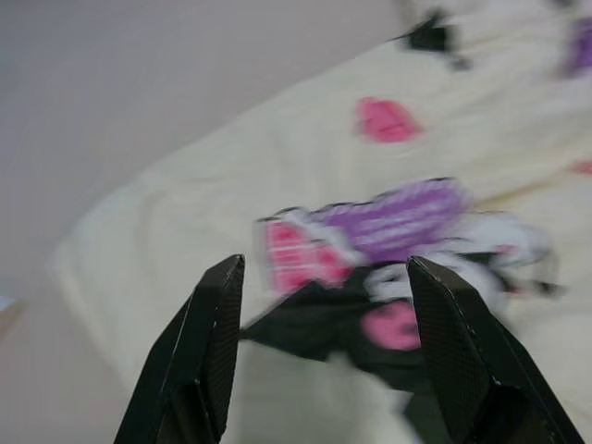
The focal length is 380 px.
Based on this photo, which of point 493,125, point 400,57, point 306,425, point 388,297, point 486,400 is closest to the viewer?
point 486,400

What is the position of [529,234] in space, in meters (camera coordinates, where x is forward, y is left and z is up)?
(0.317, -0.191, -0.009)

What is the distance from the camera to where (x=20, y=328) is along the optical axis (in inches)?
13.49

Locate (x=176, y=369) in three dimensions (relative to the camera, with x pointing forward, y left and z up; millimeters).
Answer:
(69, 22, -26)

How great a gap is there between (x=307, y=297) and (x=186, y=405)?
22.9 cm

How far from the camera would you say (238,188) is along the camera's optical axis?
14.13 inches

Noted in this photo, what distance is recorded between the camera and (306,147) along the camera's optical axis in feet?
1.28

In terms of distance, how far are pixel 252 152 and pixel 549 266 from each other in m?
0.28

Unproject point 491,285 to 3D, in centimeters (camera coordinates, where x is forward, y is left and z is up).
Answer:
(29.5, -14.9, -4.8)

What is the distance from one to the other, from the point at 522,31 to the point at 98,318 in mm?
551

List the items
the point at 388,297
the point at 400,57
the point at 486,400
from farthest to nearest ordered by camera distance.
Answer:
the point at 400,57
the point at 388,297
the point at 486,400

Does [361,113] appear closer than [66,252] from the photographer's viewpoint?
No

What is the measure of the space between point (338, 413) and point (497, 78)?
39.8 cm

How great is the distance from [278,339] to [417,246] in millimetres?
137

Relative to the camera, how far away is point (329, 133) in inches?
15.79

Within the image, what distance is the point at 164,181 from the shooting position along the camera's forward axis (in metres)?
0.35

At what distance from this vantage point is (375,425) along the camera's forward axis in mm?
250

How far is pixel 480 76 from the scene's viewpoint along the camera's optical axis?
1.452 ft

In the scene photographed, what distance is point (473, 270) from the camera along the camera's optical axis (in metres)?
0.30

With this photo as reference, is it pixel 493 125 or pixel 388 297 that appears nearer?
pixel 388 297

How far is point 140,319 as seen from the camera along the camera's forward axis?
0.28 meters

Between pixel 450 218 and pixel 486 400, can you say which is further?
pixel 450 218

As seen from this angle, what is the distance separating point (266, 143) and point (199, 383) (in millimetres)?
345
